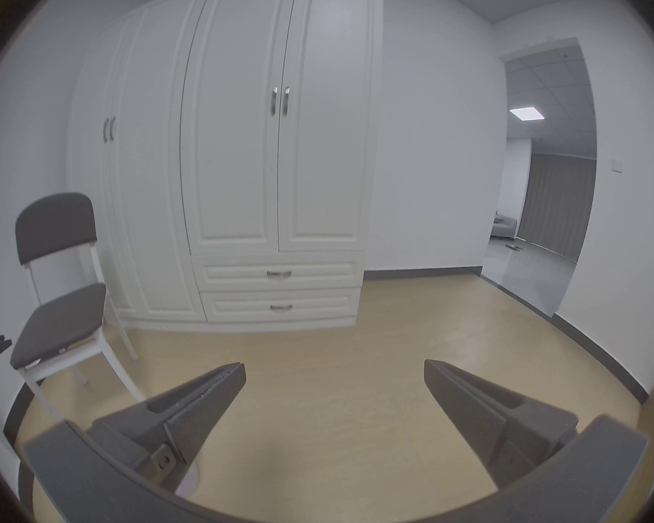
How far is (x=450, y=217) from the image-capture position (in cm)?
153.8

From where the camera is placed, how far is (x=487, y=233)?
168.7 cm

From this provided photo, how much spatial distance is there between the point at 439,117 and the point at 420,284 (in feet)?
4.584

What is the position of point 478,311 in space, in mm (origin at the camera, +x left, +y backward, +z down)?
(-1134, -1204, 366)

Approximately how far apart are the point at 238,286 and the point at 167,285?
37.4cm

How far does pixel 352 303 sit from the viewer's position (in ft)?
3.279

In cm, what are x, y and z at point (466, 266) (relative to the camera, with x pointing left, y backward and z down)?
(-146.9, -178.7, 3.9)

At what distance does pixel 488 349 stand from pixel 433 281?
891 millimetres

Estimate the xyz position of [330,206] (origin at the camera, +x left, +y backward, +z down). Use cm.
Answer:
(-1.6, -80.0, -23.1)

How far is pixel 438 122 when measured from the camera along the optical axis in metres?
1.210

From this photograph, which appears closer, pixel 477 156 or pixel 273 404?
pixel 273 404

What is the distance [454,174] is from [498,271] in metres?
1.549

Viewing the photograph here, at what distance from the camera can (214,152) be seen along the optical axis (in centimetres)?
63.6

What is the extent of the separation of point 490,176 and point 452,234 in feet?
2.399

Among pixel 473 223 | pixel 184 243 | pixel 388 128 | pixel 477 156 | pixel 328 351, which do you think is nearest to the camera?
pixel 184 243

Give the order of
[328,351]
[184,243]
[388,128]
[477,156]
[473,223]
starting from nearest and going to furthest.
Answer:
[184,243] → [328,351] → [388,128] → [477,156] → [473,223]

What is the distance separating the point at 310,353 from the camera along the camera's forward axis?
868mm

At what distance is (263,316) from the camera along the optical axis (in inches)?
36.97

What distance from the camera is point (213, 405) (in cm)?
5.9

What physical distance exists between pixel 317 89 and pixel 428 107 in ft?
3.620

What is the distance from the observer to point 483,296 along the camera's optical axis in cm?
139.9

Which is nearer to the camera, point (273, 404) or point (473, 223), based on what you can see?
point (273, 404)

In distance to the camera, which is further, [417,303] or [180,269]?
[417,303]
